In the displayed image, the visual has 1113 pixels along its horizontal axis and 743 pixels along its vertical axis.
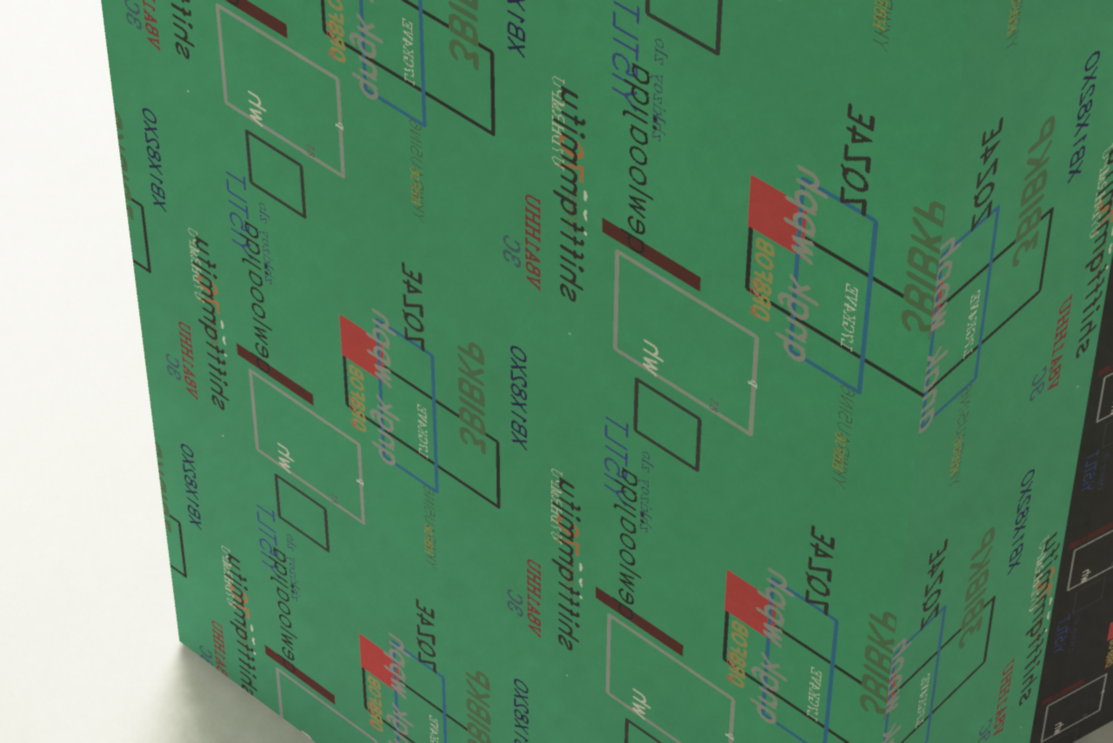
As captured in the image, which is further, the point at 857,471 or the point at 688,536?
the point at 688,536

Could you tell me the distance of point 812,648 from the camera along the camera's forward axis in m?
0.596

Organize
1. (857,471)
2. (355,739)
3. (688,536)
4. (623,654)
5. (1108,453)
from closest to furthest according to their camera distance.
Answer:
(857,471), (688,536), (623,654), (1108,453), (355,739)

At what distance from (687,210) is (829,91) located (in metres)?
0.048

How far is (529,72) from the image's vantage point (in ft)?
1.830

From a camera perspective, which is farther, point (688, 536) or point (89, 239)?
point (89, 239)

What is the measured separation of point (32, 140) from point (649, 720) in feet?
1.046

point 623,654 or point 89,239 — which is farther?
point 89,239

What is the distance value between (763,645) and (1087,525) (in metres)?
0.119

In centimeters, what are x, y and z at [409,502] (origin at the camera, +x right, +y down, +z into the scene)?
(-2.9, 2.6, 66.7)

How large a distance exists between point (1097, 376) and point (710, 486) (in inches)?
4.33

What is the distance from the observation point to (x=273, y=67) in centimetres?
61.2

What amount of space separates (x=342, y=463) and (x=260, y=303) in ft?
0.124

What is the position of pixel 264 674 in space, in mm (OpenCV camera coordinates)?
(-65, 68, 757)

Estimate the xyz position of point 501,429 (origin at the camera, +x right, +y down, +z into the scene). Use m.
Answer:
(-0.010, 0.011, 0.628)

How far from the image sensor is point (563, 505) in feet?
2.059

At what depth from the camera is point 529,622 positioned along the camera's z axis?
661mm

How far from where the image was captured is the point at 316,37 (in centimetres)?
59.6

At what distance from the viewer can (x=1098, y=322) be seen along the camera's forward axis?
57.7cm

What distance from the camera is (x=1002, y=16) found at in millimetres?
486

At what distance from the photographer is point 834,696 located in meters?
0.600

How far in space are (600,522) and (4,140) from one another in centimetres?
32.7

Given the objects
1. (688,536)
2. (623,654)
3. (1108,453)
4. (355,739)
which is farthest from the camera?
(355,739)
